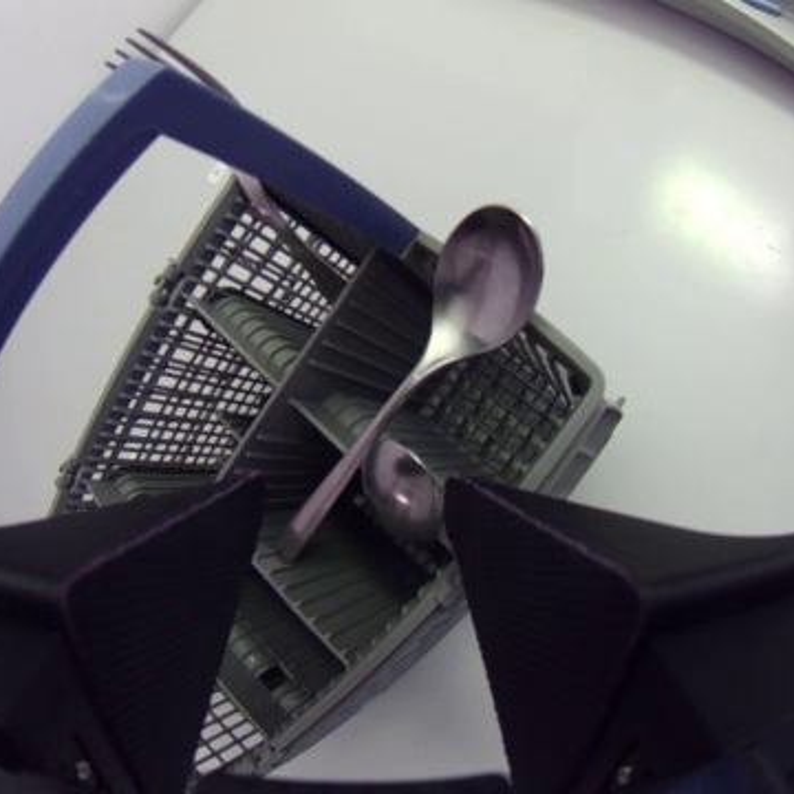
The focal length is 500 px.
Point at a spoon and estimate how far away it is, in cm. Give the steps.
Pixel: (402, 488)
Opposite edges: (371, 507), (430, 477)
Apparent size = sqrt((430 - 371)**2 + (507 - 477)**2) = 66 px
True size ~ 1.9 cm
Distance = focal length * true size / apparent size = 500 * 1.9 / 66 = 14.4 cm
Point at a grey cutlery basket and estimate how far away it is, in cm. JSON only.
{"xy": [270, 422], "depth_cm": 15.1}
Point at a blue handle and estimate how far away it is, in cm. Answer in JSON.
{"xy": [146, 102], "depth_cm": 6.4}
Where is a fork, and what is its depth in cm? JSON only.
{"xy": [327, 279], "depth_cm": 19.5}
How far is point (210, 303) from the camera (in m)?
0.20
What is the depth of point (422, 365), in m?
0.13
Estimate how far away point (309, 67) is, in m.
0.34
